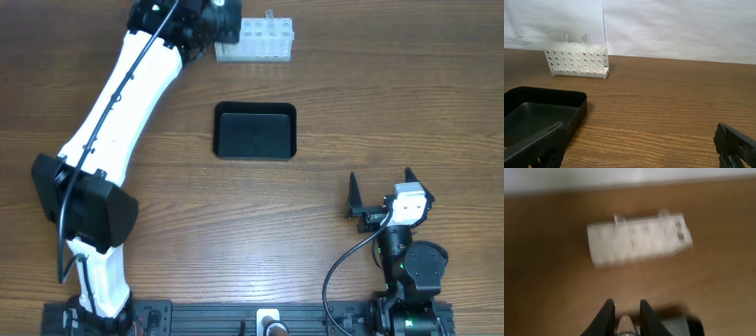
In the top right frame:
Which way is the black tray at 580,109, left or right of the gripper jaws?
The answer is left.
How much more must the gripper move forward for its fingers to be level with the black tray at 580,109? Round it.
The black tray at 580,109 is 17 cm ahead.
